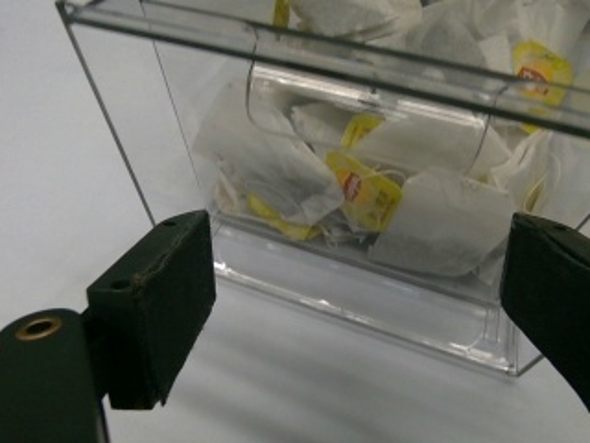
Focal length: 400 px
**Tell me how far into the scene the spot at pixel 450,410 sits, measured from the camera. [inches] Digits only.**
5.7

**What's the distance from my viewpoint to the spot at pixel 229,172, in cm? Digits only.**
16.7

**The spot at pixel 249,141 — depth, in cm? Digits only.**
14.9

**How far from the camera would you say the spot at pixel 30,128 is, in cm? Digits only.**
24.4

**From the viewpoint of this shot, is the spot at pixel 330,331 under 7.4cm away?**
No.

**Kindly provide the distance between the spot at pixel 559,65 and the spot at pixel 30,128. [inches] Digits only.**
10.9

